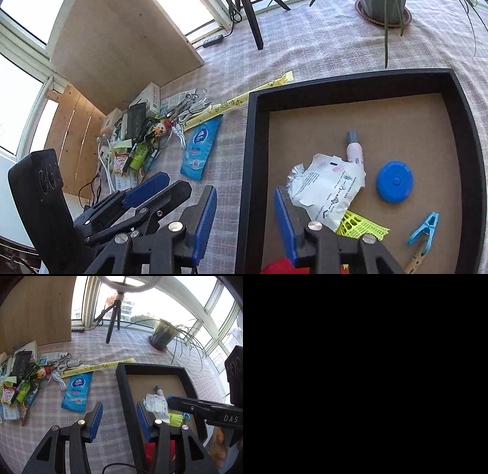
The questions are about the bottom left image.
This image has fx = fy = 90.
1. Would you say the checked table near [106, 349] sits under 66cm away from the camera? Write 1 for yes and 0 for no.
1
2. For this image, is the camera closer to the spot at pixel [58, 329] or not, when compared with the flat blue tissue pack near [78, 389]? Write 1 for yes and 0 for no.
0
3. the depth at the spot at pixel [93, 363]? In cm, please.
29.2cm
4. What's farther from the viewpoint: the spot at pixel [95, 314] or the spot at pixel [146, 328]?
The spot at pixel [146, 328]
